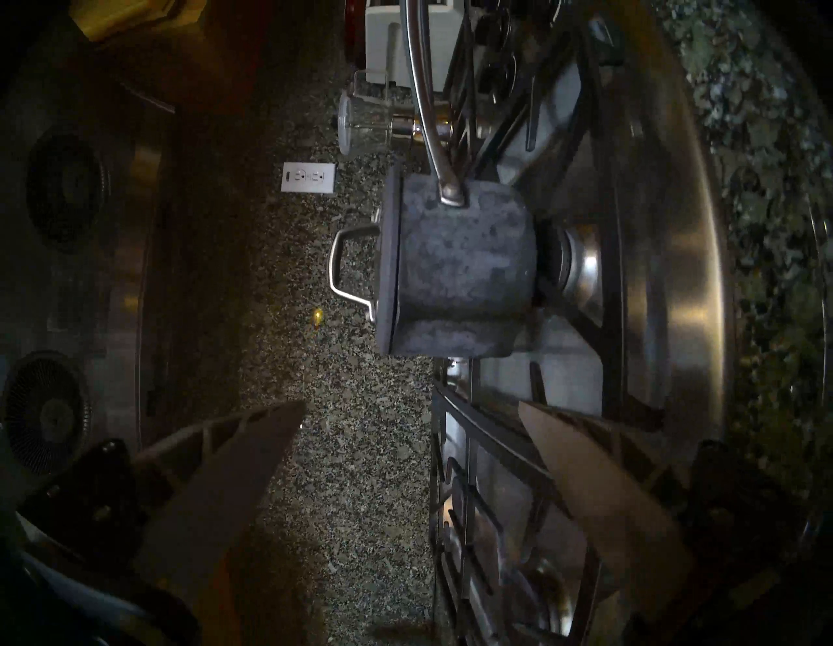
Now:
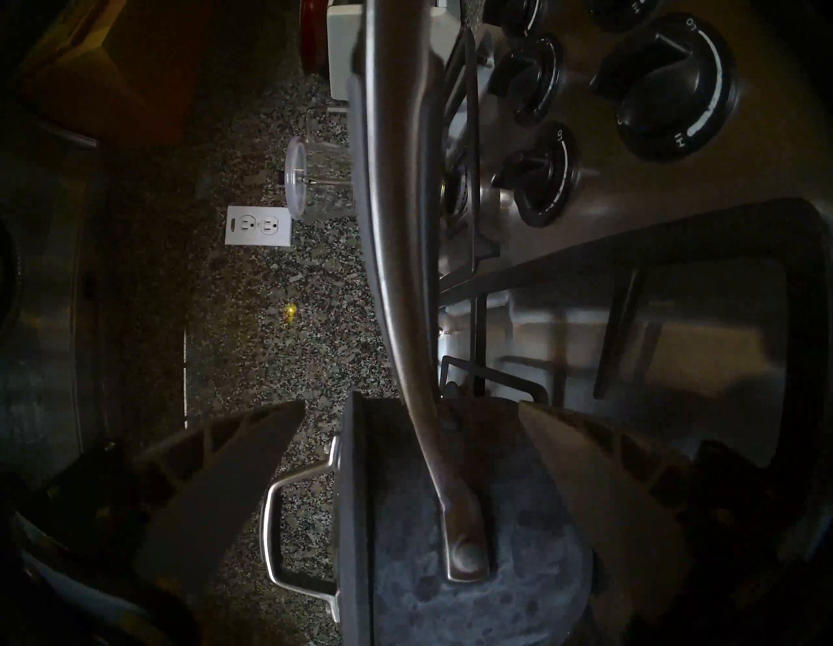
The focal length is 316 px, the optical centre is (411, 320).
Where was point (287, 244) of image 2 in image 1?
[330, 191]
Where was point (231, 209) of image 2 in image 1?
[286, 164]
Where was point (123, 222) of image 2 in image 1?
[196, 174]
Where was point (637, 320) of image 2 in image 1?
[545, 113]
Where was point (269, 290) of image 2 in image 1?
[315, 227]
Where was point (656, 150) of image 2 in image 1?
[544, 36]
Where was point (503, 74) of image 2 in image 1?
[482, 33]
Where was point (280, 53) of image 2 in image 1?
[324, 49]
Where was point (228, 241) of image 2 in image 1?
[283, 189]
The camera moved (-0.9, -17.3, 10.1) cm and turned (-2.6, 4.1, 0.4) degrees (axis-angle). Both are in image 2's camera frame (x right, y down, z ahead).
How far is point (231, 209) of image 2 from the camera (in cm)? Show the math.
In image 1: (286, 164)
Lens distortion: too large to triangulate
Estimated depth ≈ 51.5 cm
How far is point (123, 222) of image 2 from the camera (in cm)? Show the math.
In image 1: (196, 174)
Lens distortion: too large to triangulate
Estimated depth ≈ 47.9 cm
